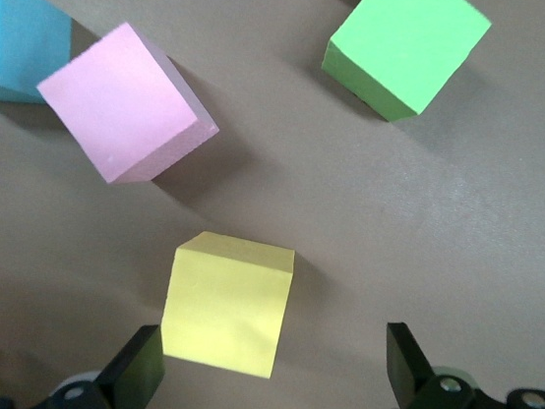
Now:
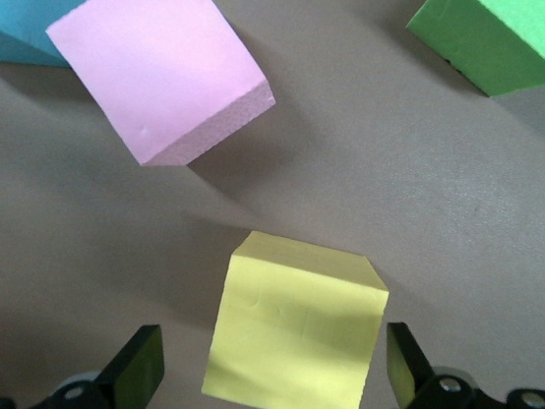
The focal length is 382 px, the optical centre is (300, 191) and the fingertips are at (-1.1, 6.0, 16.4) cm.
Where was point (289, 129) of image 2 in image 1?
[232, 150]
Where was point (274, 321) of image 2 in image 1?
[209, 297]
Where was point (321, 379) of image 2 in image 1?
[244, 340]
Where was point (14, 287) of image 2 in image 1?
[14, 280]
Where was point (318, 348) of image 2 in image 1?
[241, 317]
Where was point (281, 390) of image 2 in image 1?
[216, 349]
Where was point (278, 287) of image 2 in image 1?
[212, 272]
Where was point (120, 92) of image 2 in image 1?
[92, 131]
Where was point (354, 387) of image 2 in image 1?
[270, 345]
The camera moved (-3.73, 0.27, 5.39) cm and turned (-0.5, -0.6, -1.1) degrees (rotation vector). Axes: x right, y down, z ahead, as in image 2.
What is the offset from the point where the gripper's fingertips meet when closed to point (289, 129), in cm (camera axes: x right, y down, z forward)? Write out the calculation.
Same point in image 1: (232, 150)
Lens distortion: small
Corrected for the turn = (232, 150) rotated by (0.5, 0.6, 1.1) degrees = (237, 145)
Disparity in x = 237 - 289 = -52 px
Pixels from centre = 237 - 300 = -63 px
Depth = (focal length * move right - pixels from centre * move ahead) / disparity = (382 * (-3.73) - (-63) * 5.39) / (-52) = (-1424.86 - (-339.57)) / (-52) = -1085.29 / (-52) = 20.9 cm
Right of the camera = (x - centre x) * depth / focal length = (289 - 300) * 20.9 / 382 = -0.6 cm
Down from the camera = (y - centre y) * depth / focal length = (129 - 191) * 20.9 / 382 = -3.4 cm
Offset = (right, down, depth) - fingertips = (-0.6, -3.4, 20.9) - (-1.1, 6.0, 16.4) = (0.5, -9.4, 4.5) cm
Would the fingertips close on that exact spot? no
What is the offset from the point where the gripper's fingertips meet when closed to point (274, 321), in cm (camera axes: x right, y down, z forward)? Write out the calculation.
Same point in image 1: (209, 297)
Lens distortion: small
Corrected for the turn = (209, 297) rotated by (0.5, 0.6, 1.1) degrees = (211, 291)
Disparity in x = 211 - 274 = -63 px
Pixels from centre = 211 - 300 = -89 px
Depth = (focal length * move right - pixels from centre * move ahead) / disparity = (382 * (-3.73) - (-89) * 5.39) / (-63) = (-1424.86 - (-479.71)) / (-63) = -945.15 / (-63) = 15.0 cm
Right of the camera = (x - centre x) * depth / focal length = (274 - 300) * 15.0 / 382 = -1.0 cm
Down from the camera = (y - centre y) * depth / focal length = (321 - 191) * 15.0 / 382 = 5.1 cm
Offset = (right, down, depth) - fingertips = (-1.0, 5.1, 15.0) - (-1.1, 6.0, 16.4) = (0.1, -0.9, -1.4) cm
Would the fingertips close on that exact spot? maybe
